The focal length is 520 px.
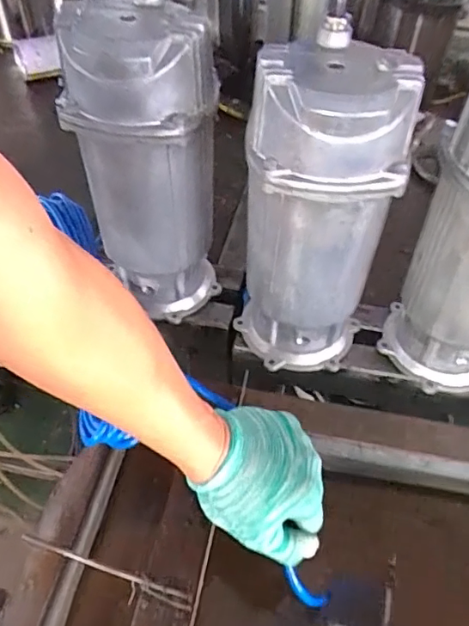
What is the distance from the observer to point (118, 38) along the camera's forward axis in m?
0.418

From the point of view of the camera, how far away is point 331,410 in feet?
1.760

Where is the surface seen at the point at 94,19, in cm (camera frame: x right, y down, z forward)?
(-11.3, -23.7, 43.6)

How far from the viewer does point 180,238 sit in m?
0.524

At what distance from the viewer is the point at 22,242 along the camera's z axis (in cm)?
24.4

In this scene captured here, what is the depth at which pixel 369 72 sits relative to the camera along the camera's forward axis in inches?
15.32

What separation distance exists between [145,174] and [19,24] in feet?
2.826

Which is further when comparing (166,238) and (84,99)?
(166,238)

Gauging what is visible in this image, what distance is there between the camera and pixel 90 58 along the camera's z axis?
41.4 cm

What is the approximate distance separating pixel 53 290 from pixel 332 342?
14.42 inches

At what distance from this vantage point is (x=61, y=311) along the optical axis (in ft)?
0.870

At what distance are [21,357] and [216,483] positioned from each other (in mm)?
187

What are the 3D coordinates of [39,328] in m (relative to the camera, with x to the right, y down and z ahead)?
(-0.099, 0.008, 0.266)

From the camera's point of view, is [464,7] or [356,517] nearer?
[356,517]

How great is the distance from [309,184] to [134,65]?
0.160m

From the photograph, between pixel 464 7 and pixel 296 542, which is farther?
pixel 464 7

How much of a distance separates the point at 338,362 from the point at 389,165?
0.231m

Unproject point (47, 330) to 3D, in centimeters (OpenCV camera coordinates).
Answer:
(-9.5, 0.9, 26.8)

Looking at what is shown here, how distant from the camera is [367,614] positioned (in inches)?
20.84

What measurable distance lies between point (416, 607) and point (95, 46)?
2.104 feet

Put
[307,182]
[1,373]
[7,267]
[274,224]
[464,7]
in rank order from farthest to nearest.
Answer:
1. [1,373]
2. [464,7]
3. [274,224]
4. [307,182]
5. [7,267]

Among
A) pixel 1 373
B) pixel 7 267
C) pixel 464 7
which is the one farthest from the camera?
pixel 1 373

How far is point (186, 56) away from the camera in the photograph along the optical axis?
0.422 metres
